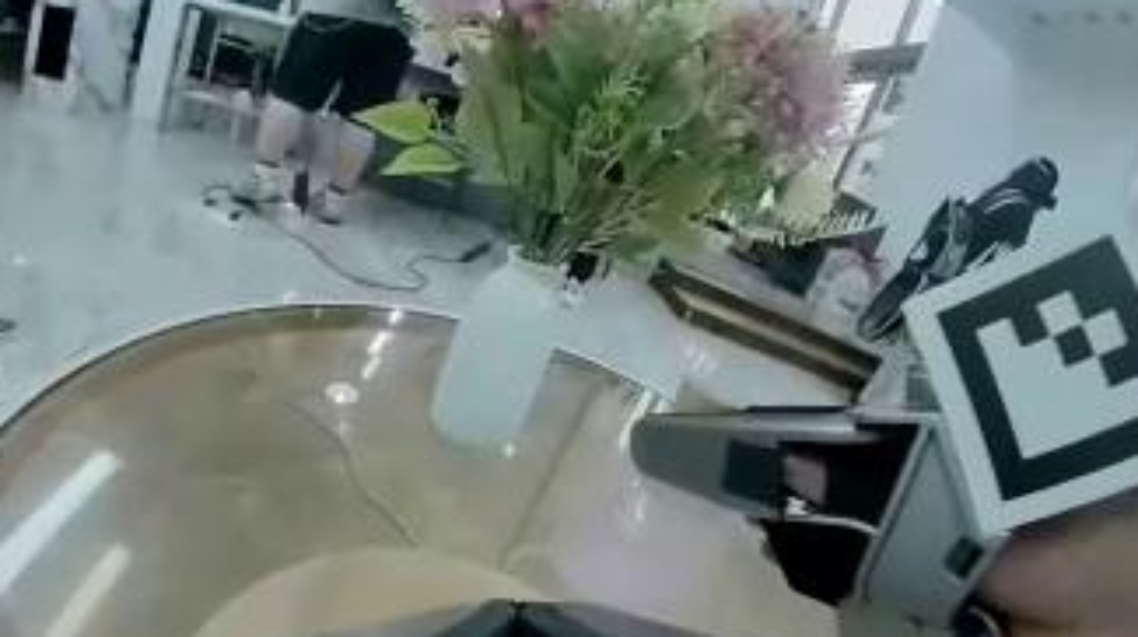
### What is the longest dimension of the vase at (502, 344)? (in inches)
4.8 in

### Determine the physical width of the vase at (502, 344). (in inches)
2.3 in

